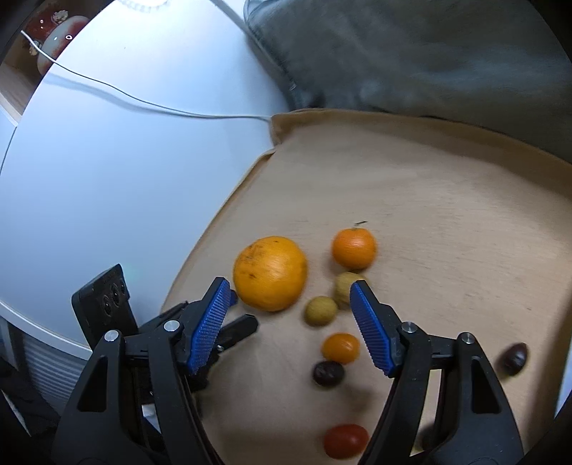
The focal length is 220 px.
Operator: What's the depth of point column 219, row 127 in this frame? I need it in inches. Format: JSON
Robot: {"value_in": 11.2}
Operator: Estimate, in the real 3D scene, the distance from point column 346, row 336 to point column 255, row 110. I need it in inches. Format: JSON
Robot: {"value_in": 12.6}
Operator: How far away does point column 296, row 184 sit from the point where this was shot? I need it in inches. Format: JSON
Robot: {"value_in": 10.8}
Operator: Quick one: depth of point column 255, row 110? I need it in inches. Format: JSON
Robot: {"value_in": 12.0}
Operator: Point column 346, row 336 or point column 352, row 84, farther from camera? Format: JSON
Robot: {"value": "point column 352, row 84"}
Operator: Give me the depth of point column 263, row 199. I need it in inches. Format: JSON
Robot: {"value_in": 11.8}
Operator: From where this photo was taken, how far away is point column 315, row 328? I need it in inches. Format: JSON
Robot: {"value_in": 6.9}
